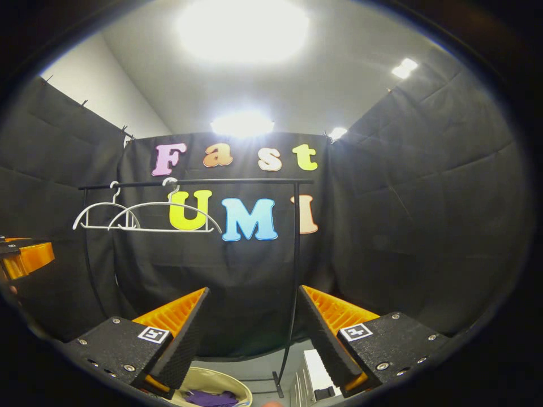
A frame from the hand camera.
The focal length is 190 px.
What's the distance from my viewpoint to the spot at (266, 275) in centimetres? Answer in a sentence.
Seen from the camera, the spot at (266, 275) lies at a depth of 98.0 cm.
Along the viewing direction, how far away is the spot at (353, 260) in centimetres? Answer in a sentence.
The spot at (353, 260) is at a depth of 88.8 cm.
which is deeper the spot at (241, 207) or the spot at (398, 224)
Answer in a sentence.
In terms of distance to the camera, between the spot at (241, 207) and the spot at (398, 224) the larger belongs to the spot at (241, 207).
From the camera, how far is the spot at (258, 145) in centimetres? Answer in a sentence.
From where the picture was taken, the spot at (258, 145) is about 134.3 cm away.
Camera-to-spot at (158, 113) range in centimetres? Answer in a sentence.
In this image, the depth of the spot at (158, 113) is roughly 220.4 cm.
